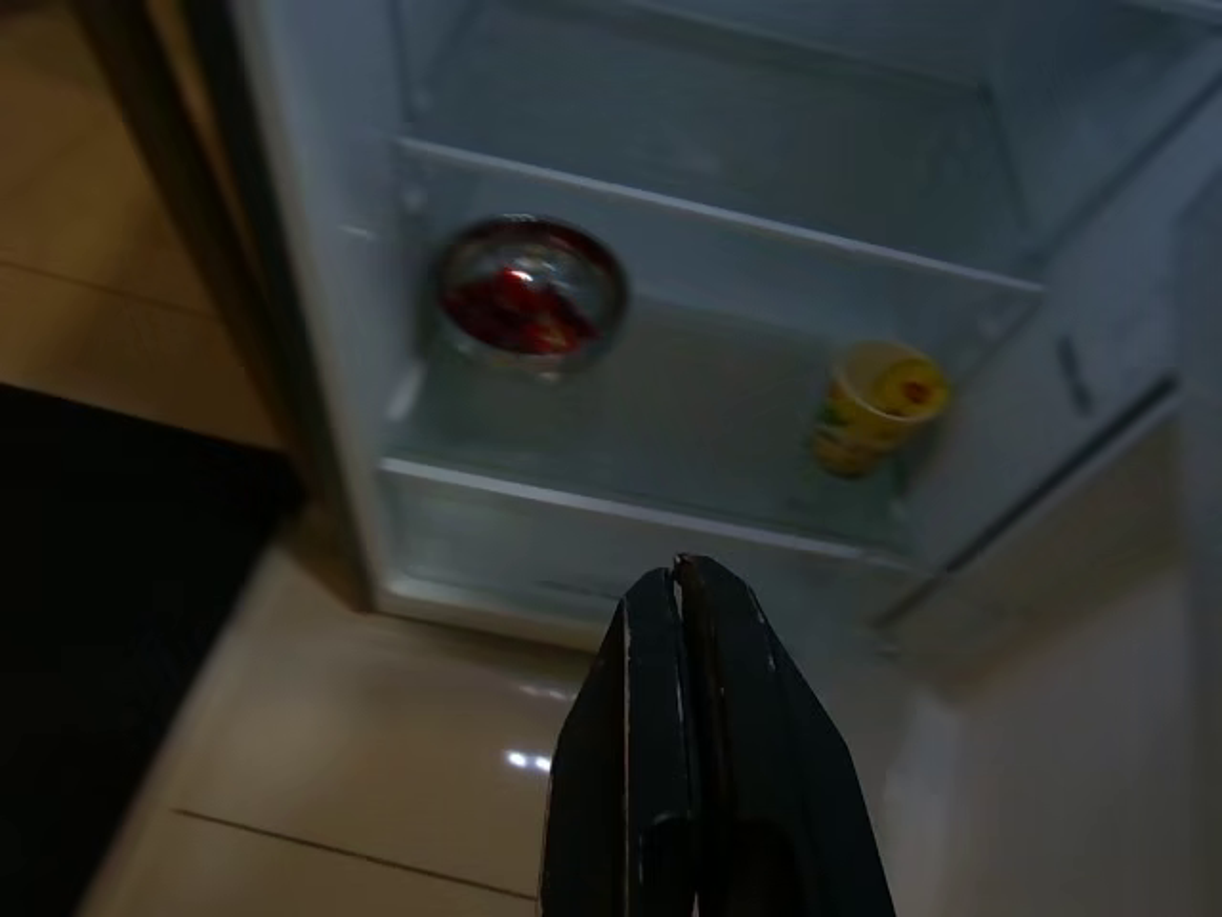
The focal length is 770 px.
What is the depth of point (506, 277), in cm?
62.8
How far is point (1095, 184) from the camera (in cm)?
46.2
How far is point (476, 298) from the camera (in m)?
0.622
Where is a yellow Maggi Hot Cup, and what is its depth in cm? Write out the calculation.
Position in the image: (888, 390)
Endpoints: (814, 447), (924, 355)
Size in the image = √((924 - 814)² + (447 - 355)²) = 143 px
Actual size ≈ 11.0 cm
Distance = focal length · actual size / size in the image = 770 · 11.0 / 143 = 59.2 cm
